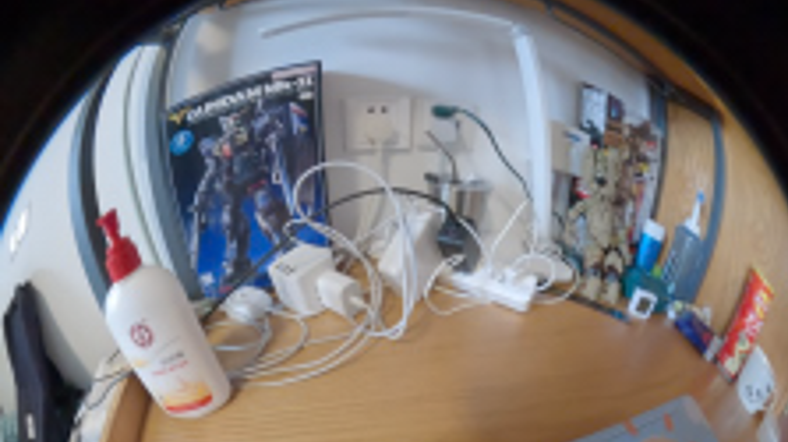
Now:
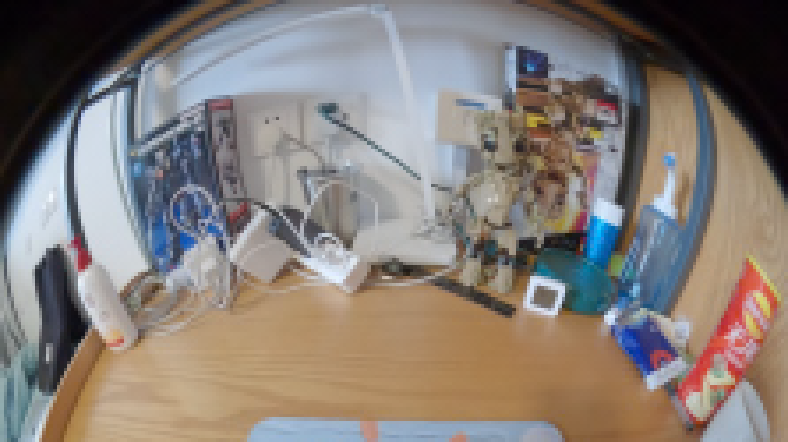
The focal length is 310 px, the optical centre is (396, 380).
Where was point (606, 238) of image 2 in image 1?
[650, 250]
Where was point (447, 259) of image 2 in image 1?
[569, 276]
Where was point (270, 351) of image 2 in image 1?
[500, 381]
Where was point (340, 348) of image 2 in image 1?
[560, 366]
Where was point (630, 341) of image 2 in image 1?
[688, 329]
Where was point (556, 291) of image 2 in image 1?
[650, 300]
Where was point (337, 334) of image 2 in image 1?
[545, 353]
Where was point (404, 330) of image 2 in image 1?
[587, 343]
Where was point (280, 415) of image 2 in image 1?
[567, 441]
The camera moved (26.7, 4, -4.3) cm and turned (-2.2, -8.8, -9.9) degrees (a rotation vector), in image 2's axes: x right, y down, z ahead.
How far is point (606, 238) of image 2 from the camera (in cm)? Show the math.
Match in image 1: (650, 250)
Lens distortion: too large to triangulate
Depth: about 33.5 cm
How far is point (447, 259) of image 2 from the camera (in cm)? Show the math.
Match in image 1: (569, 276)
Lens distortion: too large to triangulate
Depth: about 37.9 cm
